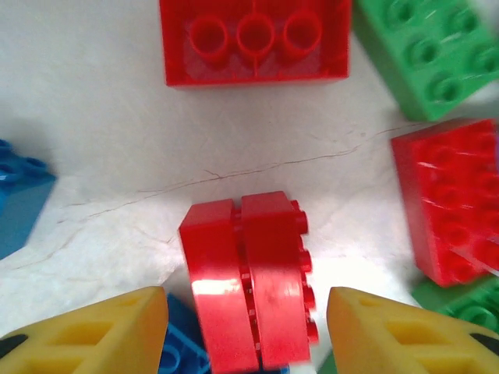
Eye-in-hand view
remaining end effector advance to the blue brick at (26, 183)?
About 1.5 in

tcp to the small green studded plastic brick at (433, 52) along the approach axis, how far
About 1.9 in

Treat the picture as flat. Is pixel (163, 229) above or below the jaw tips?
Above

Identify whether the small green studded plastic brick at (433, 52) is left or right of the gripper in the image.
Right

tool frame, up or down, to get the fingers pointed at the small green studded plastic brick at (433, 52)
Up

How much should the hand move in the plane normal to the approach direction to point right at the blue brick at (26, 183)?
Left 3.4 in, up 0.9 in

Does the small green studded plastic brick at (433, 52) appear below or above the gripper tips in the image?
Above

